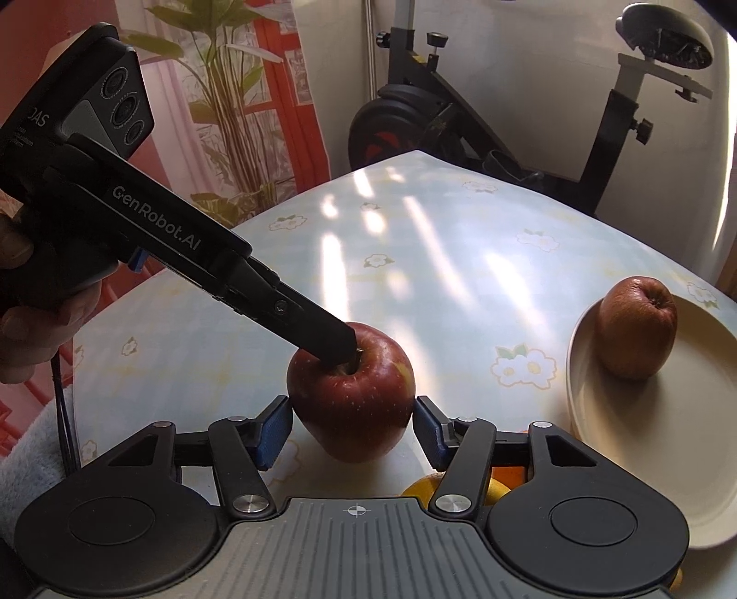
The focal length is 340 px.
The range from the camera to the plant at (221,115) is fifty-nine centimetres.
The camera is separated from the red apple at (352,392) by twelve centimetres.
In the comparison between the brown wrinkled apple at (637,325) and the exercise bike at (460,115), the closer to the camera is the brown wrinkled apple.
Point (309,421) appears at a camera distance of thirteen centimetres.
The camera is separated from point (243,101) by sixty centimetres.
